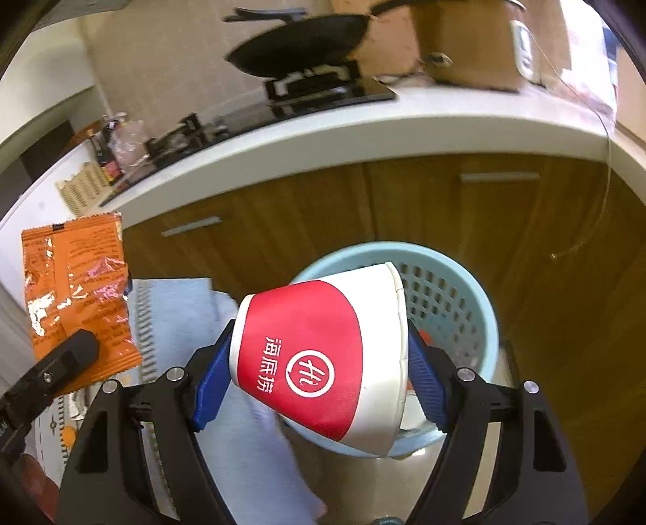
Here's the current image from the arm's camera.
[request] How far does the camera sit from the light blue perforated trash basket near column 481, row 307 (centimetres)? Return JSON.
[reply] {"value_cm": 23}
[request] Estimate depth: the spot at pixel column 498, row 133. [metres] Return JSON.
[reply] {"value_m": 0.22}
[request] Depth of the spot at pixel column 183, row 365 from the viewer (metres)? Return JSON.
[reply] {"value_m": 0.22}
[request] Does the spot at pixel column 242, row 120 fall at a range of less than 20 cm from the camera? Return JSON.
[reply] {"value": false}
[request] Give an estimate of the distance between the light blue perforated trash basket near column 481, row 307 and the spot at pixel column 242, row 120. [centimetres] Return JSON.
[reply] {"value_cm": 50}
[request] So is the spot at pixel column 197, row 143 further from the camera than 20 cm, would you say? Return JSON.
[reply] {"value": true}
